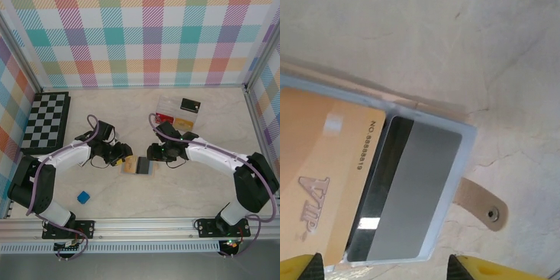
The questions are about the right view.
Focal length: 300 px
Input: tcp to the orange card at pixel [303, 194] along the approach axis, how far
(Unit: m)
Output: 0.044 m
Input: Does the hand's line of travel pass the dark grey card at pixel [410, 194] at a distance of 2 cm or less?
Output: nope
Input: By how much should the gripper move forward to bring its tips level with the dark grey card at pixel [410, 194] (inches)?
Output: 3.3 in
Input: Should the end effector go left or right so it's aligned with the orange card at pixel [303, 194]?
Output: left
